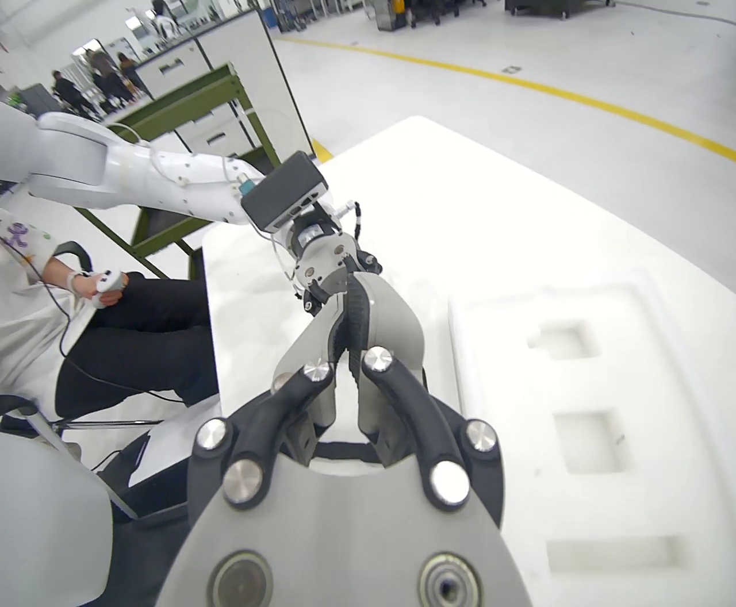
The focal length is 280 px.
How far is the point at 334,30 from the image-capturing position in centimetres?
405.1

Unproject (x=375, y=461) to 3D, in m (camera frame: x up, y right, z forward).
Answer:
(-0.175, 0.022, 0.283)

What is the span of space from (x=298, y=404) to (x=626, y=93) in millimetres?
2461

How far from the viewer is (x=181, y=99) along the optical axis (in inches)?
29.50

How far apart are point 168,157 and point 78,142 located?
10.1 centimetres

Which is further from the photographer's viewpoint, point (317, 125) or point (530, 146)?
point (317, 125)

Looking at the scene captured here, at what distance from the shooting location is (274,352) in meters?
0.40

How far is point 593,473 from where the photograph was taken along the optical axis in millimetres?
202

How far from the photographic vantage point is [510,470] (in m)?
0.22

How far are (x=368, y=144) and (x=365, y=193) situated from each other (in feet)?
0.58

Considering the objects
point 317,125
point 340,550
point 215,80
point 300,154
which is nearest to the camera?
point 340,550

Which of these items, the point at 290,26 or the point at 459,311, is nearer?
the point at 459,311

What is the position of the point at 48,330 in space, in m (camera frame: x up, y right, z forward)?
(-0.079, -0.667, 0.567)

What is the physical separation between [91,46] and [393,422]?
5.96 meters

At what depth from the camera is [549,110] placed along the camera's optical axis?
5.069ft

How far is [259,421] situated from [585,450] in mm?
279

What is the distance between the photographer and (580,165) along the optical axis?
4.061ft

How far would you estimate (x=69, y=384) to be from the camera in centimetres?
55.9

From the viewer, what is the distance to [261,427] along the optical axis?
67 mm

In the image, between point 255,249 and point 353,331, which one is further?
point 255,249

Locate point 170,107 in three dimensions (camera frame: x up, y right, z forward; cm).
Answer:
(52.6, -51.6, 74.5)

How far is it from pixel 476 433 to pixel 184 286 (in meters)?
0.84

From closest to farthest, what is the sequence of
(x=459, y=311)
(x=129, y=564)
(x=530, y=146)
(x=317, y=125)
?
1. (x=459, y=311)
2. (x=129, y=564)
3. (x=530, y=146)
4. (x=317, y=125)
